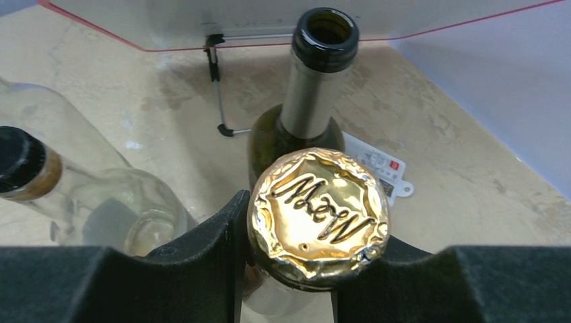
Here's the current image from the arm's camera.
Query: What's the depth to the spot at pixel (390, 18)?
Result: Approximately 33.7 centimetres.
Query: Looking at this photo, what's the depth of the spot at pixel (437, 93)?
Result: Approximately 49.4 centimetres.
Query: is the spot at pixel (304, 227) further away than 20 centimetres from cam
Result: No.
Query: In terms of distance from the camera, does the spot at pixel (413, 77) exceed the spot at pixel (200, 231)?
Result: Yes.
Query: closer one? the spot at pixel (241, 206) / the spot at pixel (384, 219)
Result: The spot at pixel (384, 219).
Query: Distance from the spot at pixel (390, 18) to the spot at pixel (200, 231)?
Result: Approximately 34.3 centimetres.
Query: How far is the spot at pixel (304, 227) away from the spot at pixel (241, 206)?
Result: Approximately 4.2 centimetres.
